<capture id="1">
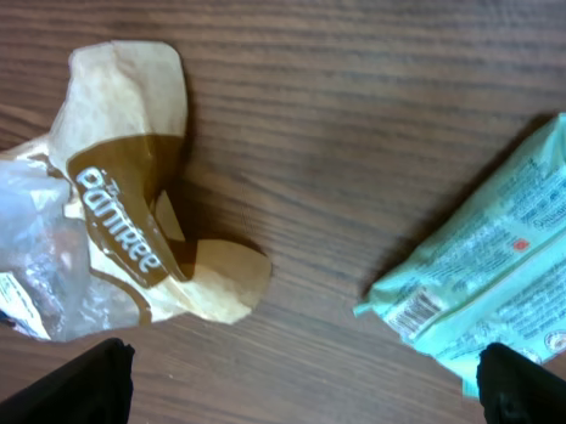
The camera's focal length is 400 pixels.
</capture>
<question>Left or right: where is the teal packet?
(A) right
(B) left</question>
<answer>A</answer>
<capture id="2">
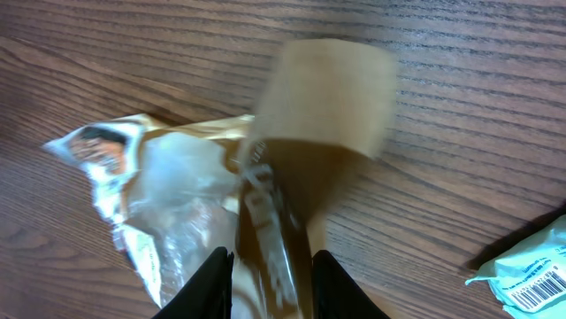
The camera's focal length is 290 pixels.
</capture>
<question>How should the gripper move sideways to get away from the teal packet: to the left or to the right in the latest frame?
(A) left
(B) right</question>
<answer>A</answer>
